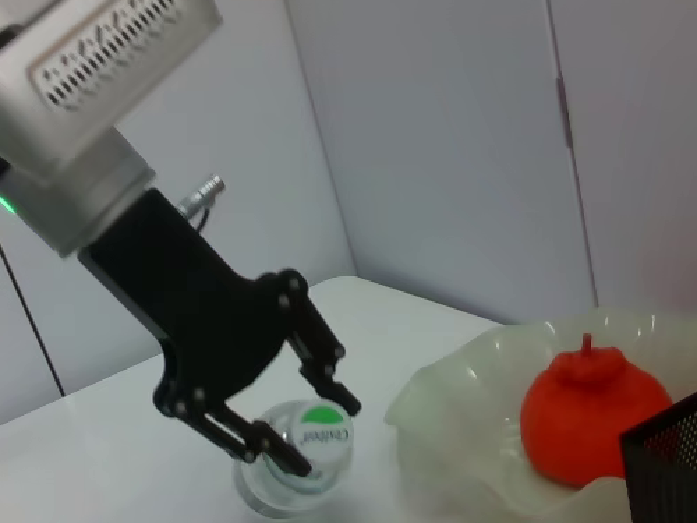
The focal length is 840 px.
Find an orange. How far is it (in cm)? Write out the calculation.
Location: (588, 410)
Opposite edges: (545, 478), (625, 358)
Apparent size = √((625 − 545)² + (478 − 358)²) = 144 px
Real size ≈ 8.4 cm
Depth = focal length × real size ÷ apparent size = 840 × 8.4 ÷ 144 = 49.0 cm
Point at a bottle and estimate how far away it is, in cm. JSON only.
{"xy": [294, 483], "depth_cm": 44.4}
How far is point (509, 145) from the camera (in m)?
0.63
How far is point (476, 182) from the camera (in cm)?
69.3
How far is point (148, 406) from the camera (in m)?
0.78
